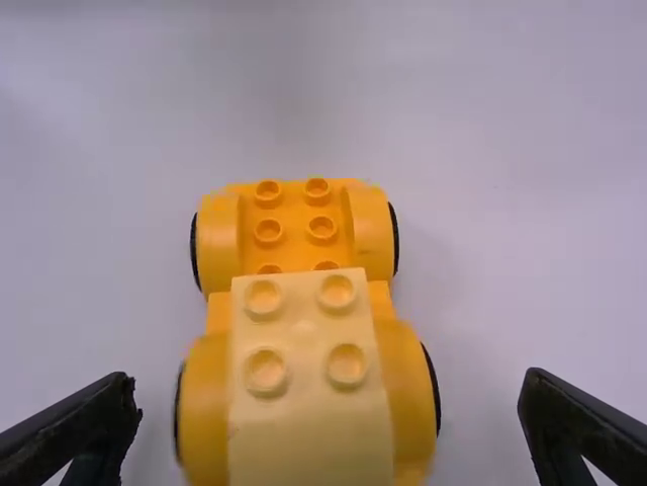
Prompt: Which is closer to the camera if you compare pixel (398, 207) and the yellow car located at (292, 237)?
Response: That's the yellow car located at (292, 237).

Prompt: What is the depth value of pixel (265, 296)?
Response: I'd estimate 3.6 inches.

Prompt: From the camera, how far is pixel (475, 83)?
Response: The depth is 8.3 inches.

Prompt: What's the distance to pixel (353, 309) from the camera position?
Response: I'd estimate 3.5 inches.

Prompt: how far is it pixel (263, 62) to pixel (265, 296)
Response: It comes to 6.7 inches.

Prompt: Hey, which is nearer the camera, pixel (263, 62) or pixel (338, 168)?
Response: Should be pixel (338, 168).

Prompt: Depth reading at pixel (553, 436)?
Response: Close to 3.2 inches.

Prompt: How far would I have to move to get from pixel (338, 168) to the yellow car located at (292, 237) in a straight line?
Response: About 2.3 inches apart.

